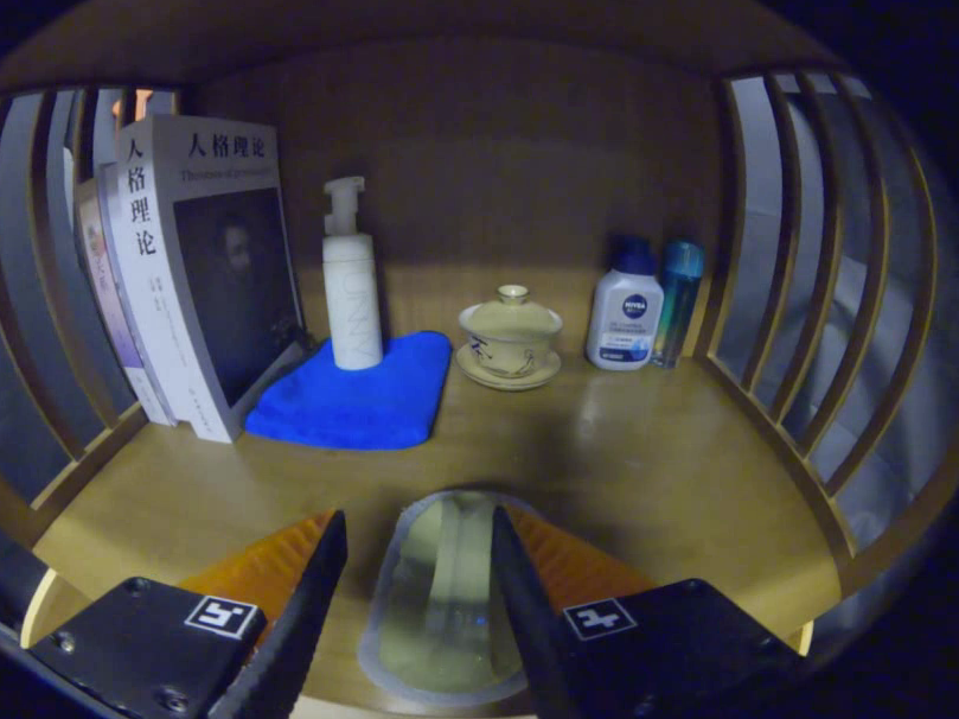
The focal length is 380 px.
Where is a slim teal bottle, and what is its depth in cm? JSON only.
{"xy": [677, 299], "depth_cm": 27.8}
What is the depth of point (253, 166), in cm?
24.3
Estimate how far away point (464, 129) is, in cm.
25.0
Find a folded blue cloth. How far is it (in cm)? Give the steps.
Pixel: (357, 400)
Edges: (266, 390), (441, 390)
Size in pixels = 441 - 266 = 175 px
Real size ≈ 12.8 cm
Distance = focal length × real size / size in pixels = 380 × 12.8 / 175 = 27.8 cm
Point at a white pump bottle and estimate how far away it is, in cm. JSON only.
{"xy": [351, 281], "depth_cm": 28.9}
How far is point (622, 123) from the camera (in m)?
0.222
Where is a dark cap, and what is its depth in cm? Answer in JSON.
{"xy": [634, 258], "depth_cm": 26.0}
